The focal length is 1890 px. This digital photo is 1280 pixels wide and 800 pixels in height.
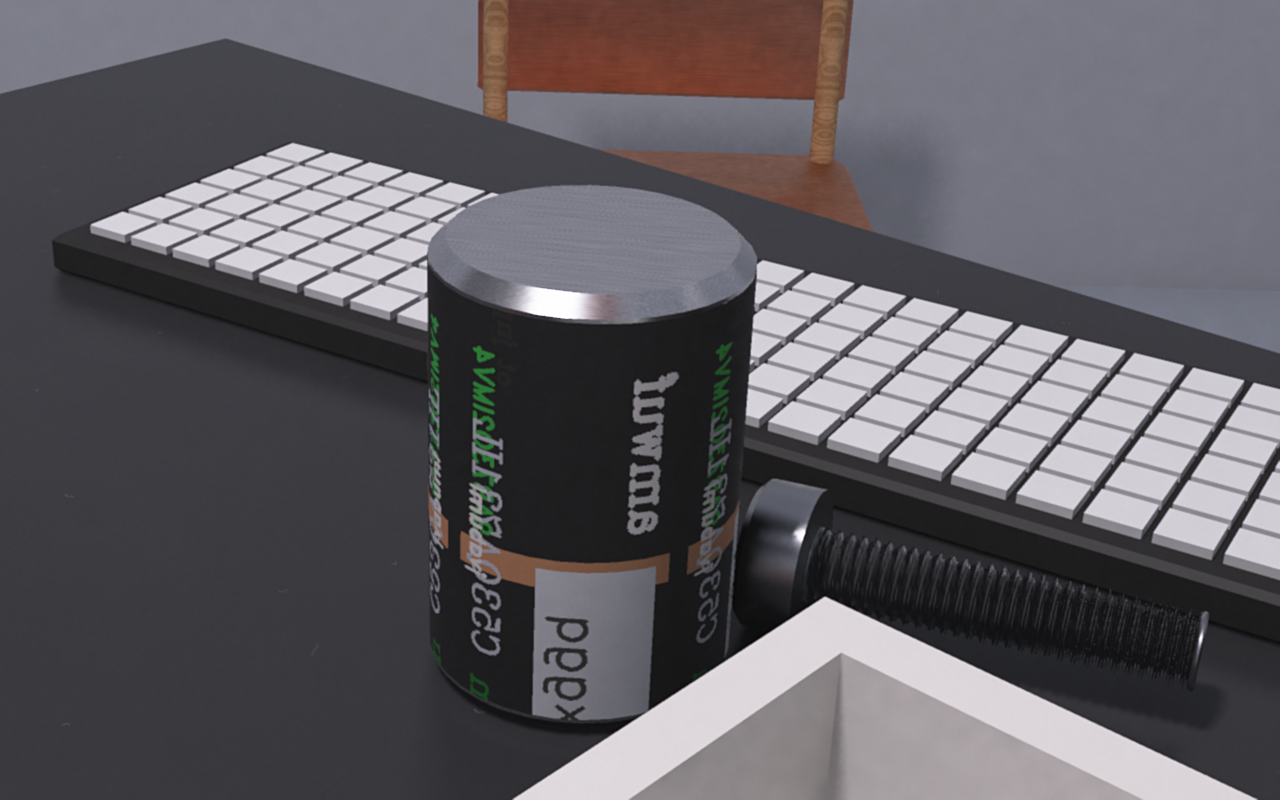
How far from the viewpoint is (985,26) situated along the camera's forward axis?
9.533ft

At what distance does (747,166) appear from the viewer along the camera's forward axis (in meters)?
2.173

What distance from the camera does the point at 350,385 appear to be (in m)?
0.598

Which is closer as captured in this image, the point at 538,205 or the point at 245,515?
the point at 538,205

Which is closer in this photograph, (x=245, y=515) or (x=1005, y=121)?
(x=245, y=515)

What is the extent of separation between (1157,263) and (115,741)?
285.0 cm

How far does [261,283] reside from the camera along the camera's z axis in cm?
63.2

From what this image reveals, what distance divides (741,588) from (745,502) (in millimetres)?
80

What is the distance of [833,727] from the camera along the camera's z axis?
13.70 inches

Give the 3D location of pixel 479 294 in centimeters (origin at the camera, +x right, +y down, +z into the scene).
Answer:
(-3.4, -2.2, 39.9)

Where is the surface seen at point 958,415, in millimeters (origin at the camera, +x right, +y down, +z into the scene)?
(95, 5, 562)

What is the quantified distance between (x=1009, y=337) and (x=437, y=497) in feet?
0.810

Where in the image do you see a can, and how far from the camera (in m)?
[585, 447], 0.405 m

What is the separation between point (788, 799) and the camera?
13.53 inches

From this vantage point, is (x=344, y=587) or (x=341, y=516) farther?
(x=341, y=516)

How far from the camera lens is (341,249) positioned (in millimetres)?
654

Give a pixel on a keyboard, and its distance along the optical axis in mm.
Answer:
(822, 386), 573 mm

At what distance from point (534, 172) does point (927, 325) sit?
0.225m

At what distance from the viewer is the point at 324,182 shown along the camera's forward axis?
0.713 m
